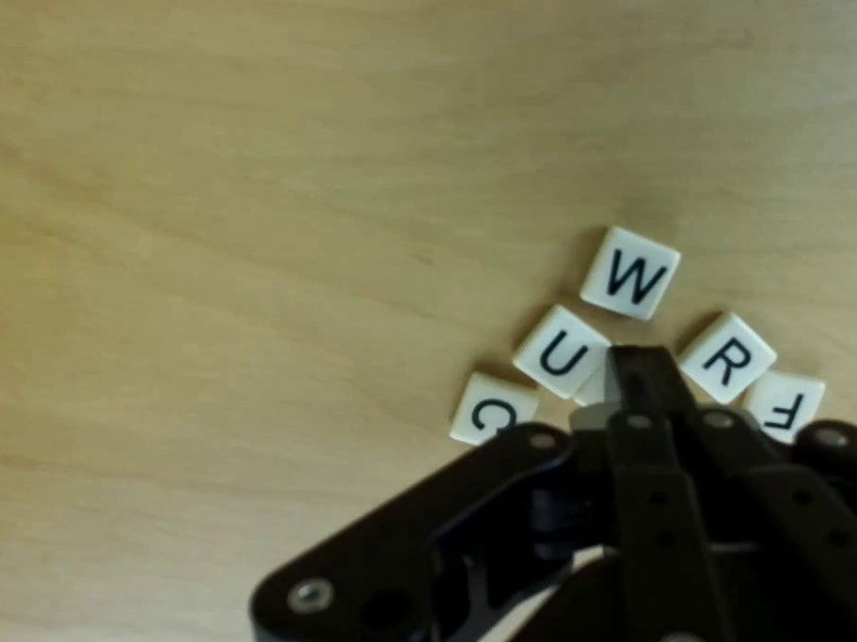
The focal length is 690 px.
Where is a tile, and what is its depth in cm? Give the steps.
Location: (632, 269)
Opposite edges: (616, 312), (645, 238)
Span in pixels = sqrt((645 - 616)^2 + (312 - 238)^2) = 79 px
True span ≈ 1.9 cm
Depth = focal length * true span / span in pixels = 690 * 1.9 / 79 = 16.6 cm
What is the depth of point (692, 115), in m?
0.154
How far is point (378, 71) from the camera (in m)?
0.145
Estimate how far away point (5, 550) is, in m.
0.183
